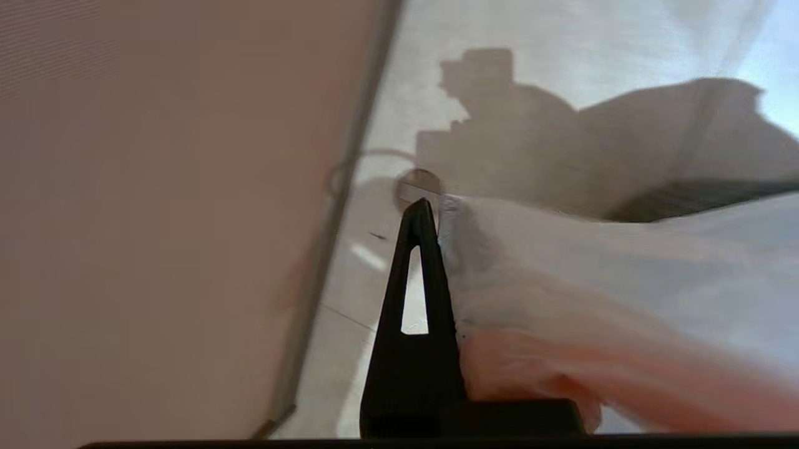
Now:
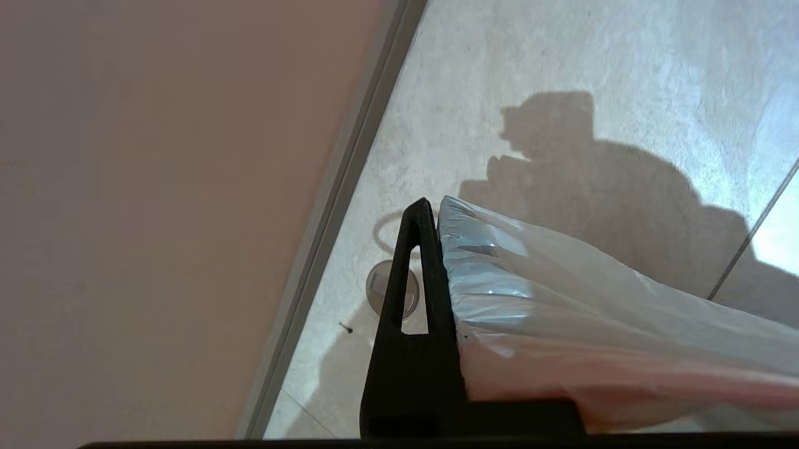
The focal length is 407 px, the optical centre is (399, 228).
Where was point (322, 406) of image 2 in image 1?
[362, 309]
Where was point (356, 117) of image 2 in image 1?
[375, 38]
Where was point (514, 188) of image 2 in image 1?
[521, 88]
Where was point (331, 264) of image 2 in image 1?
[359, 179]
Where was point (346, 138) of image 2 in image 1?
[367, 59]
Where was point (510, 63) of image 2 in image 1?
out of view
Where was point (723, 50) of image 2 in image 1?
out of view
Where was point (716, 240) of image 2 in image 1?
[684, 109]
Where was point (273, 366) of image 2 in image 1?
[310, 284]
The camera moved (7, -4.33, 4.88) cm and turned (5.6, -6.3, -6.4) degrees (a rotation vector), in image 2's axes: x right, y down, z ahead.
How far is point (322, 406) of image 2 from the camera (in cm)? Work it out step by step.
Same point in image 1: (362, 309)
Lens distortion: small
Corrected for the turn = (362, 309) rotated by (-5.6, 6.3, 6.4) degrees = (395, 348)
Shift in x = 395 - 322 = 73 px
Pixels from centre = 395 - 399 = -4 px
Depth = (focal length × move right - pixels from centre × move ahead) / shift = (407 × 7 - (-4) × 4.88) / 73 = (2849 - (-19.52)) / 73 = 2868.52 / 73 = 39.3 cm
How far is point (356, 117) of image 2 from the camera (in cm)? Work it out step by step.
Same point in image 1: (375, 38)
Lens distortion: small
Corrected for the turn = (375, 38) rotated by (-5.6, 6.3, 6.4) degrees = (438, 85)
Shift in x = 438 - 356 = 82 px
Pixels from centre = 438 - 399 = 39 px
Depth = (focal length × move right - pixels from centre × move ahead) / shift = (407 × 7 - 39 × 4.88) / 82 = (2849 - 190.32) / 82 = 2658.68 / 82 = 32.4 cm
